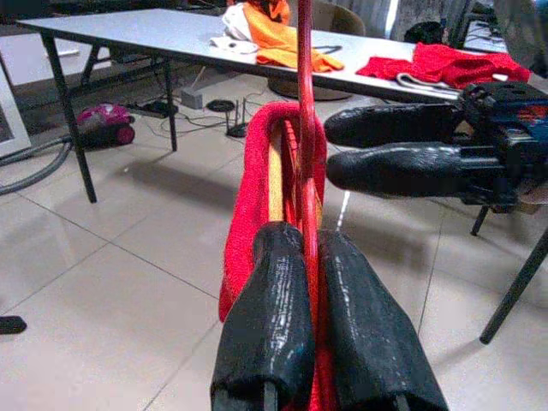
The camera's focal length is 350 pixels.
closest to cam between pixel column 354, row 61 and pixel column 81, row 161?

Pixel column 354, row 61

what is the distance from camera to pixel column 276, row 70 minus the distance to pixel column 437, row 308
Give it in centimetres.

Approx. -27.4 cm

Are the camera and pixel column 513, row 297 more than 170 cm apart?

No

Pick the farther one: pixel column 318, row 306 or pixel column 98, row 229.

Pixel column 98, row 229

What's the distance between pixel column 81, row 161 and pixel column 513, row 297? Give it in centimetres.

Approx. 142.0 cm

